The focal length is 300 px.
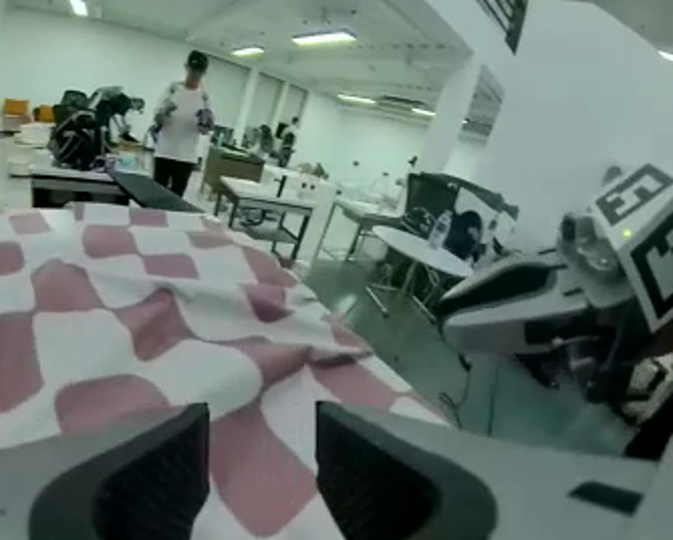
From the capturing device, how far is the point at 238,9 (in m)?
2.971

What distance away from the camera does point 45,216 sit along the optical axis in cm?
30.6

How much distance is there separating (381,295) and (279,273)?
2.209 metres

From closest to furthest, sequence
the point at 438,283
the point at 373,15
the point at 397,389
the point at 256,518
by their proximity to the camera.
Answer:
the point at 256,518
the point at 397,389
the point at 438,283
the point at 373,15

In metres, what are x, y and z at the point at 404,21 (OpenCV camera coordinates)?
(0.870, -2.669, 2.798)

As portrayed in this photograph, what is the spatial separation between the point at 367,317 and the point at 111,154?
6.499 ft

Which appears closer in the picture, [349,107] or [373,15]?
[373,15]

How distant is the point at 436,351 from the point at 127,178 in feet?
6.874

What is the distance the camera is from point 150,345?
0.231 meters

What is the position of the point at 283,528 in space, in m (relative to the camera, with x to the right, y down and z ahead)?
(-0.025, 0.167, 0.161)

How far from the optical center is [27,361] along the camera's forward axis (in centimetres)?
15.1

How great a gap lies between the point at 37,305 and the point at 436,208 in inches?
93.29

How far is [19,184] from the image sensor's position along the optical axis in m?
2.156

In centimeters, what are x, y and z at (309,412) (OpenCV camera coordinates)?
(-2.0, 12.4, 25.2)

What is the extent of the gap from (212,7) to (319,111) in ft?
8.537

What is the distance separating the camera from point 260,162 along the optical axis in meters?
4.122

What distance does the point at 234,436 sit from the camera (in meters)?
0.198

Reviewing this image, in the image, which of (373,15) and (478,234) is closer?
(478,234)

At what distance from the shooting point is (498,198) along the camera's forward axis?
2.414m

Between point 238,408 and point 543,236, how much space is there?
3.574 m

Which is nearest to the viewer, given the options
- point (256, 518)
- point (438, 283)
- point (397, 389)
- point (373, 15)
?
point (256, 518)

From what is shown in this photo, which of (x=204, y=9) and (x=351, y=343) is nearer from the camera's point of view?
(x=351, y=343)

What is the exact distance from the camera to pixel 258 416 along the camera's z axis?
0.222 meters
